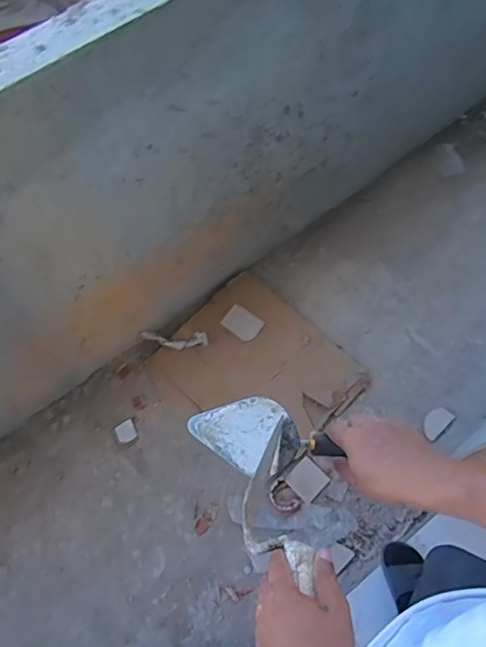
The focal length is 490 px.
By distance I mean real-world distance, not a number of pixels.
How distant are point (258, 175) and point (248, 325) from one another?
1.623ft

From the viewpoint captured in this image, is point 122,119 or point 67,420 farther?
point 67,420

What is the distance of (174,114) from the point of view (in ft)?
3.449

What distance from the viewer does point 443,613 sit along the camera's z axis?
1.699ft

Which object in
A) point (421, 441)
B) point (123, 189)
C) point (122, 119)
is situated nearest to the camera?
point (421, 441)

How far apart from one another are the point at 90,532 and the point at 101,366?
50.2cm

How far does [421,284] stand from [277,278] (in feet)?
1.656

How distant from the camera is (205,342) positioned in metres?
1.618

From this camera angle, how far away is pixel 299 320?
1677mm

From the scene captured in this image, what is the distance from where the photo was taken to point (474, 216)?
6.156 ft

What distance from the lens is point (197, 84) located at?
1.017 meters

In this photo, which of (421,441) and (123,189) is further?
(123,189)

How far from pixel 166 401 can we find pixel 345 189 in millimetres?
979

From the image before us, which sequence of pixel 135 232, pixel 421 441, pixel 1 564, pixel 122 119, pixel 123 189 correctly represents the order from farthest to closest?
pixel 1 564
pixel 135 232
pixel 123 189
pixel 122 119
pixel 421 441

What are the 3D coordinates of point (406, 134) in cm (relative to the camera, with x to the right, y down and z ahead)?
(60.6, -70.3, 183.2)

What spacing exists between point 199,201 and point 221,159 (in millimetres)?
127

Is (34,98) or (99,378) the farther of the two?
(99,378)

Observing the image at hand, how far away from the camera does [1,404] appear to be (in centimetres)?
148.9

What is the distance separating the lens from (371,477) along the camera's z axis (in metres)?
0.512

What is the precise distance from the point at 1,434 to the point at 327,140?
4.476 ft

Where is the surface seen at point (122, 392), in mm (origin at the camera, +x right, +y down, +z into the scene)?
(-405, 233, 1656)

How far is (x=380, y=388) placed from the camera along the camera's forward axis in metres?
1.559

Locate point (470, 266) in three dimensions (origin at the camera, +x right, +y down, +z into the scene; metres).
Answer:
(0.818, -0.206, 1.773)
